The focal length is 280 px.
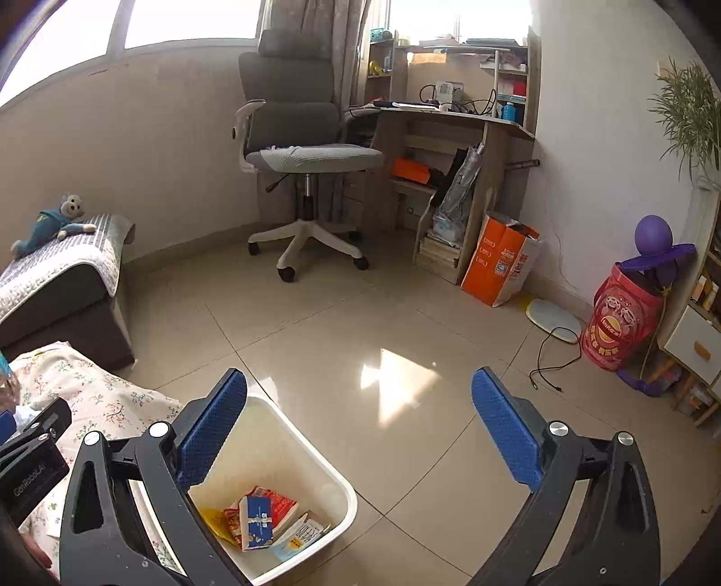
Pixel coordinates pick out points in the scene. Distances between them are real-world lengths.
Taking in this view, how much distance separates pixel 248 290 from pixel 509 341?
38.13 inches

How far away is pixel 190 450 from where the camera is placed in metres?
0.061

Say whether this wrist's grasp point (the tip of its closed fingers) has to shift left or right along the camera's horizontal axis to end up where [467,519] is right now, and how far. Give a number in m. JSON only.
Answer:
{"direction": "right", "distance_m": 0.211}

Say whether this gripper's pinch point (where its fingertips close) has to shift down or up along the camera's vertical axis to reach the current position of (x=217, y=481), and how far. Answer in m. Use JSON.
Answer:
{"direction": "down", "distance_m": 0.256}

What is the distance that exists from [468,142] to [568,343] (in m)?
0.997

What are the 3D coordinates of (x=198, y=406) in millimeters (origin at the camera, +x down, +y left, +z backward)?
(38, 55, -77)

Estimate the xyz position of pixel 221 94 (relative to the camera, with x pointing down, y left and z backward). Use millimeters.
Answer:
(-919, 643, -907)

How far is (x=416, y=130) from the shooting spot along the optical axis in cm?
129.1

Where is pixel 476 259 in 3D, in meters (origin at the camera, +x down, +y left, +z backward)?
(-0.137, -0.454, -1.024)

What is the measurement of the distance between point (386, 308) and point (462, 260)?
0.398 m

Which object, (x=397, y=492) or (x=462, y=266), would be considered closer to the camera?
(x=397, y=492)

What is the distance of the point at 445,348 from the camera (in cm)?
82.0

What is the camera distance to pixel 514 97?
84.1 centimetres

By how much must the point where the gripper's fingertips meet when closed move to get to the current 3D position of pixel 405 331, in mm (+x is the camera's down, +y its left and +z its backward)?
(80, -140, -748)

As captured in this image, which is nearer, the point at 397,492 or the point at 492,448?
the point at 397,492

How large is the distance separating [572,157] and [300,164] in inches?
42.10

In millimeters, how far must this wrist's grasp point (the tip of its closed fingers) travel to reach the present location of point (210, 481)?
386

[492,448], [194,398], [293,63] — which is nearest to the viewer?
[492,448]

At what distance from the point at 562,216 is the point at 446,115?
63.6 cm

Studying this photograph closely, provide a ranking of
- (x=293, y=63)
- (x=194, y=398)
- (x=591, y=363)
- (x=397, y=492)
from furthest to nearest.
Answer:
1. (x=293, y=63)
2. (x=591, y=363)
3. (x=194, y=398)
4. (x=397, y=492)

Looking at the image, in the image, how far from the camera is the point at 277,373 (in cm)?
69.7

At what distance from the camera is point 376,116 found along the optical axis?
1194 mm

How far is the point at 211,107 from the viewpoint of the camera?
2.994ft

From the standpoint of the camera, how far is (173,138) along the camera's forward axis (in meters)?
0.868

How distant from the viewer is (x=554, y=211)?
0.941m

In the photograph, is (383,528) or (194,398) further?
(194,398)

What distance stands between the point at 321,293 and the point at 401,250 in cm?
55.2
